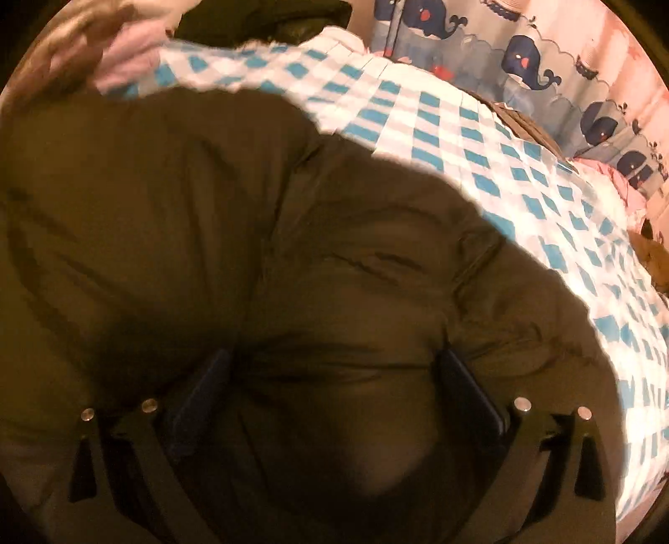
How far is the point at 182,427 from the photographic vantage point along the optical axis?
0.216 ft

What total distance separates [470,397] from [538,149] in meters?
0.820

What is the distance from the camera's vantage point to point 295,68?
43.3cm

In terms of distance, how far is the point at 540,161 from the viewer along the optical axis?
0.504 meters

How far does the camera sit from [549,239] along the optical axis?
310 millimetres

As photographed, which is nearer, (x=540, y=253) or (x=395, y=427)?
(x=395, y=427)

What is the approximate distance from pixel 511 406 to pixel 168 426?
11.8 cm

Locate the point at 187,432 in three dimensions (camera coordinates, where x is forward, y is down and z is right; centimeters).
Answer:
(6.8, 5.4, -5.2)

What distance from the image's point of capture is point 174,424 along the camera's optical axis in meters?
0.062

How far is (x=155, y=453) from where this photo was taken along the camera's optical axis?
4.6 centimetres

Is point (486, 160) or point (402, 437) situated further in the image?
point (486, 160)

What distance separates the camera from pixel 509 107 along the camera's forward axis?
2.020 ft

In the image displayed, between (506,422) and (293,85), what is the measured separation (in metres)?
0.593

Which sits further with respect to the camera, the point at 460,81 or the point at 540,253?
the point at 460,81

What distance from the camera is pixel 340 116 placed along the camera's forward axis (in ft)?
1.261

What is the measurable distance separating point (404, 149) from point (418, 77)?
447 mm

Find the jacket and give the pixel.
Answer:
(259, 260)

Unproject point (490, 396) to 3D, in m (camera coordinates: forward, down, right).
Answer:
(0.075, 0.043, 0.057)
